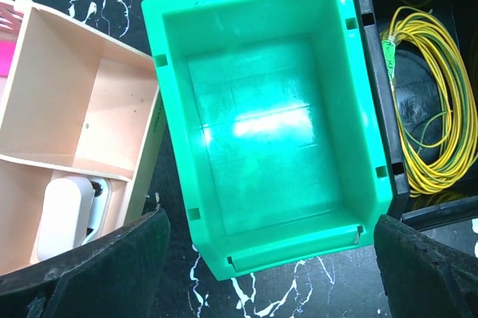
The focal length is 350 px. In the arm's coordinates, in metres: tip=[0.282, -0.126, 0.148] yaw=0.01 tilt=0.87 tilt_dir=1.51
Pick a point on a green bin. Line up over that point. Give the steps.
Green bin: pixel (258, 48)
Where the gripper would land: (258, 199)
Gap right in the image ≈ -0.001 m
Gap up in the image ≈ 0.119 m
Image right, in the arm's axes = (cos(yaw), sin(yaw)) = (cos(0.01), sin(0.01)) = (1.000, 0.010)
Image up, in the arm's axes = (-sin(yaw), cos(yaw)) = (-0.010, 1.000)
Move = gap right × image right + gap up × image up = -0.001 × (1.000, 0.010) + 0.119 × (-0.010, 1.000) = (-0.002, 0.119) m
Goal = tip + move = (0.282, -0.126) + (-0.002, 0.119) = (0.280, -0.007) m
Length of the move = √((-0.002)² + 0.119²) = 0.119 m
Lined up before the move (within 0.02 m)? 0.119 ≥ 0.02, so no
